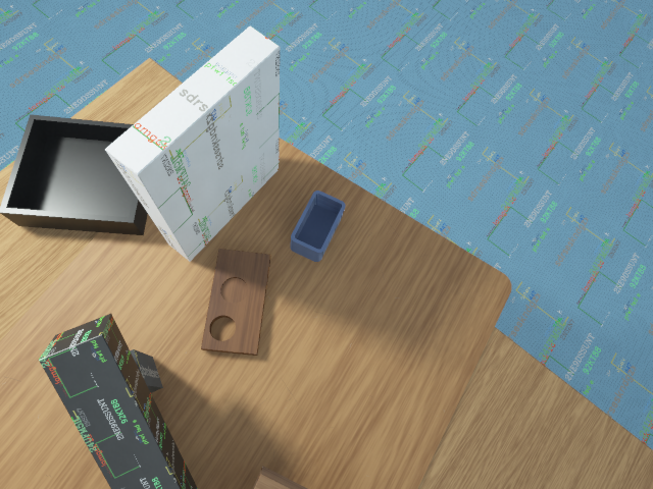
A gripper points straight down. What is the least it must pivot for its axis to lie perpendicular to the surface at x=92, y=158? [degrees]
0°
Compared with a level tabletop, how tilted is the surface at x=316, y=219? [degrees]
0°
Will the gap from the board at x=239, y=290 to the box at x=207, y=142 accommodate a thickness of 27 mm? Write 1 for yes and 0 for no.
0
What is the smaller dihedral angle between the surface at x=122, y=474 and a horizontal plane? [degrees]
32°
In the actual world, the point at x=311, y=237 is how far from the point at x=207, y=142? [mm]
197 mm
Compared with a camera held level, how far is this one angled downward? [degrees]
69°
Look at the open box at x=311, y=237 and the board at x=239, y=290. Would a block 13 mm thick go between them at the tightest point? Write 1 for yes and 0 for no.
1
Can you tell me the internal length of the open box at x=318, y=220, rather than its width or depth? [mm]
62 mm
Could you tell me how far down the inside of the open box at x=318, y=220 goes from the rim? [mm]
31 mm
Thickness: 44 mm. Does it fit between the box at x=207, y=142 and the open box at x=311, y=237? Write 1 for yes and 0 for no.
1
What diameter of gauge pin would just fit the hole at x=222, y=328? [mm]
27 mm
